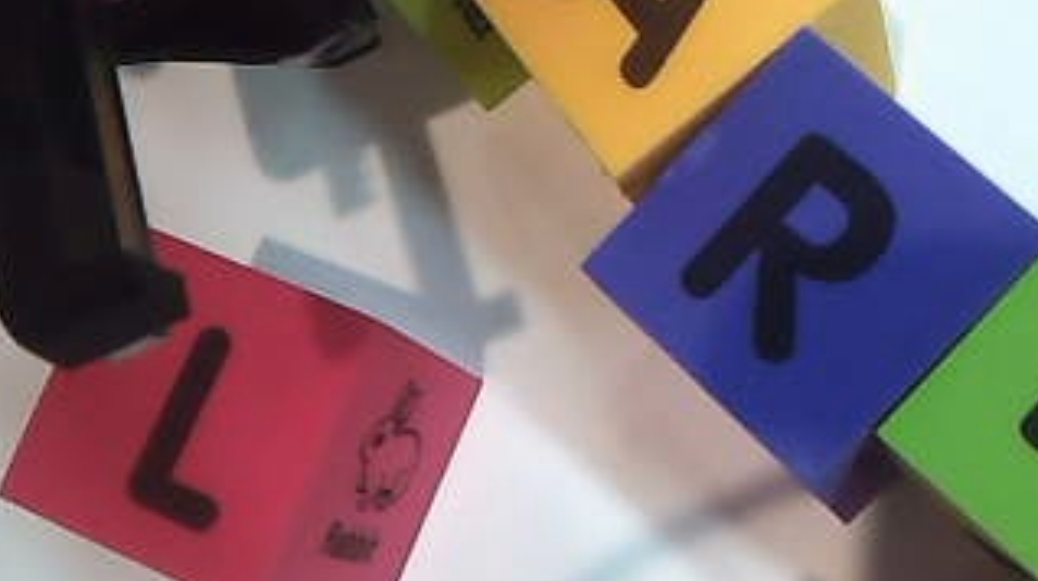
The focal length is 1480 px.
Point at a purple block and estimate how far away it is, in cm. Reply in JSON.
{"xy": [817, 249], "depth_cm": 21.7}
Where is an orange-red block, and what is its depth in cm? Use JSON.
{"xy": [259, 455], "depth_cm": 23.4}
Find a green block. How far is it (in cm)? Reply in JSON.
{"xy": [1026, 422], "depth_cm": 20.5}
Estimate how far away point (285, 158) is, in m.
0.299
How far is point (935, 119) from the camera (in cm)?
26.7
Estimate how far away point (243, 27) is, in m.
0.236
